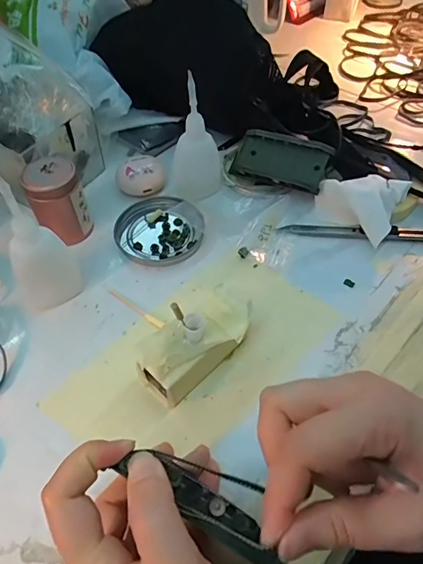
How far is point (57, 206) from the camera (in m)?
0.35
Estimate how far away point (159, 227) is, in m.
0.38
